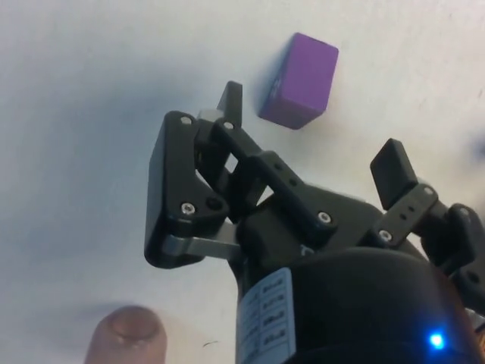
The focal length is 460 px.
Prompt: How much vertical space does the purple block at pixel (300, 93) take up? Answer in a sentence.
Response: It's 32 mm tall.

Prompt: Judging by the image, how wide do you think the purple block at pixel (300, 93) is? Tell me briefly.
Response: About 33 mm, judging by the image.

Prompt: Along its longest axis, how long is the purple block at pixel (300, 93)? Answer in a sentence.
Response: I'd put the purple block at pixel (300, 93) at 56 mm.

